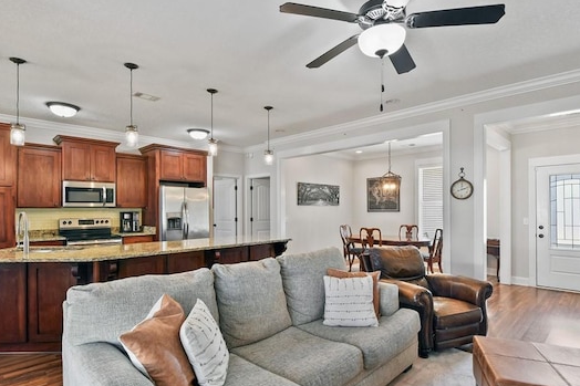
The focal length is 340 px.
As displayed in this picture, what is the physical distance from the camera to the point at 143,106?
4.51 metres

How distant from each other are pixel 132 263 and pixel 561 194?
622 centimetres

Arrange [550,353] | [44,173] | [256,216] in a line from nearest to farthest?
[550,353] < [44,173] < [256,216]

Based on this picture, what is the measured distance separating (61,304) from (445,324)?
346cm

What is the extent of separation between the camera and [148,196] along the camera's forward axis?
6035 millimetres

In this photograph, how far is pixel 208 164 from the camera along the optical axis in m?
6.71

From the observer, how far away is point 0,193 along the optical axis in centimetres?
433

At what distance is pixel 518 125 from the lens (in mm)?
5709

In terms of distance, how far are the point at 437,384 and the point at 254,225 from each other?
5.49 metres

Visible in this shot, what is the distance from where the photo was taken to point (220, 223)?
25.2ft

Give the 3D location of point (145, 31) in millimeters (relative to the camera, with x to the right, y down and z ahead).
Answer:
(-1124, -1252, 2606)

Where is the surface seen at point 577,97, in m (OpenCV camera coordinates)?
(2.93, -0.97, 3.64)

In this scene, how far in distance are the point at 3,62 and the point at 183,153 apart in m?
3.28

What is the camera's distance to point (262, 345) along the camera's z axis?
2129 millimetres

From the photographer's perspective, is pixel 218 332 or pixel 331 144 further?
pixel 331 144

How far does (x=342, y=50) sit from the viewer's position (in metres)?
2.38

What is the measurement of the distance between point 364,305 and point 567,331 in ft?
8.82

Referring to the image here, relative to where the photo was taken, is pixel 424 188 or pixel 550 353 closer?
pixel 550 353

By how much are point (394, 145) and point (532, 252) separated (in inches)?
123

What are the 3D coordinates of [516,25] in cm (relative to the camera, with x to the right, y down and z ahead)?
(172, -127, 268)

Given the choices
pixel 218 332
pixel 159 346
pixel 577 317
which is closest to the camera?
pixel 159 346

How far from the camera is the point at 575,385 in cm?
186

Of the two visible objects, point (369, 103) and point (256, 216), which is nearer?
point (369, 103)
